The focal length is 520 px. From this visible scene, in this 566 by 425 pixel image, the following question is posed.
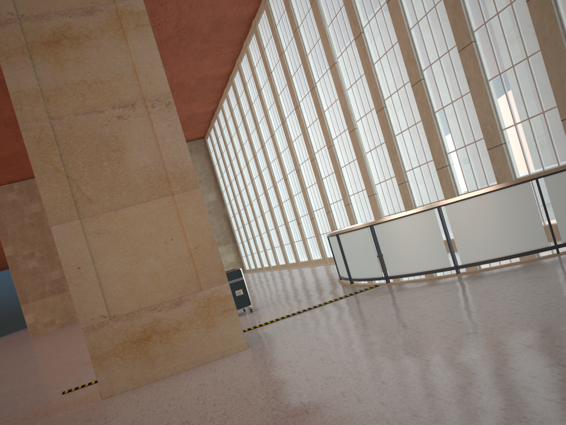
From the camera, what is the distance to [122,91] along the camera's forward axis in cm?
1093

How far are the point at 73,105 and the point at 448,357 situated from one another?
28.0 feet

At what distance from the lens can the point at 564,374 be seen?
4.75 m

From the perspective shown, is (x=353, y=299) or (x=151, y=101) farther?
(x=353, y=299)

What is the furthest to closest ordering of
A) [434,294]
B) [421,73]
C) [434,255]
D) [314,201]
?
1. [314,201]
2. [421,73]
3. [434,255]
4. [434,294]

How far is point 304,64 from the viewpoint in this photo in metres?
31.1

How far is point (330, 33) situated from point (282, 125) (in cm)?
1083

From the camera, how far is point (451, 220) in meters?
12.2

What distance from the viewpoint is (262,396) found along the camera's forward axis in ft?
22.8

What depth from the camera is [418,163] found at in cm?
2278

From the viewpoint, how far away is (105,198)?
415 inches

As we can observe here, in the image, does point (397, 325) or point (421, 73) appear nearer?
point (397, 325)

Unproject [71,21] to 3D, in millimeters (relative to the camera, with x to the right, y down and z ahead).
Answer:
(-4272, -3846, 10862)

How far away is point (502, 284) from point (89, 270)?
791cm

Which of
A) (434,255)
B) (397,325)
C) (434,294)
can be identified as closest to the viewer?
(397,325)

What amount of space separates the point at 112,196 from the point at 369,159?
1826 cm

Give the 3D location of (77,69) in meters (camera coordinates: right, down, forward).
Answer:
(-4.13, -2.87, 10.77)

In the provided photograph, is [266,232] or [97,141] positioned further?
[266,232]

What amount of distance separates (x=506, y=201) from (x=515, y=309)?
14.5 feet

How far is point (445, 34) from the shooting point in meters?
19.1

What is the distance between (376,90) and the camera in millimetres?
24279

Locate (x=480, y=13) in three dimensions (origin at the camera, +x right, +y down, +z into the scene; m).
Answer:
(6.31, -6.32, 17.28)

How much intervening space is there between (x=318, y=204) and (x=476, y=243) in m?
23.6
